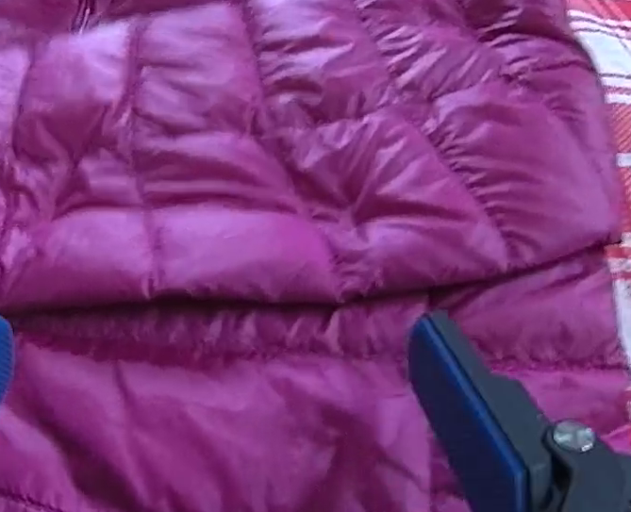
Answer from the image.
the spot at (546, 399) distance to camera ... 128 mm
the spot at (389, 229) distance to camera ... 153 mm
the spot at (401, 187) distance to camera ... 161 mm
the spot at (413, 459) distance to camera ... 120 mm
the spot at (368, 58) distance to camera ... 199 mm
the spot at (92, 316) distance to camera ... 139 mm
